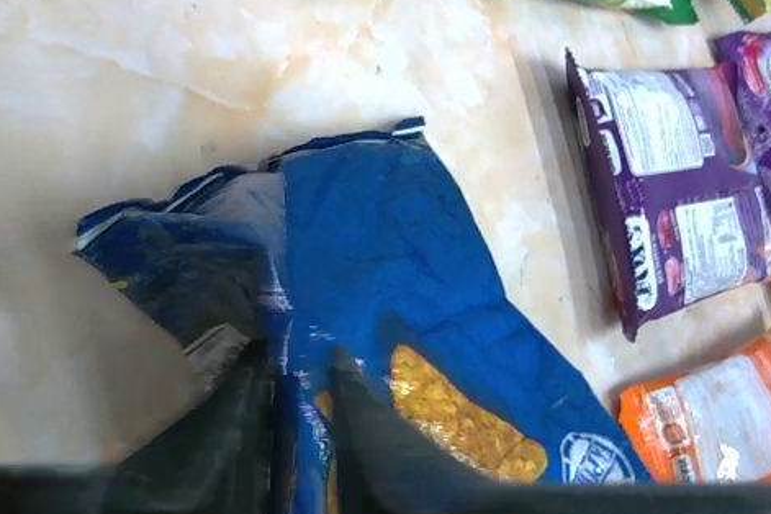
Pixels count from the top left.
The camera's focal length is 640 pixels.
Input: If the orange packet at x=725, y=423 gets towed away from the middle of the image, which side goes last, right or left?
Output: left
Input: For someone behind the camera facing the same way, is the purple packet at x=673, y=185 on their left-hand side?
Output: no
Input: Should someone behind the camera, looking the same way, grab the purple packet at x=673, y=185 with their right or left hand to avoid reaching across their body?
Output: right
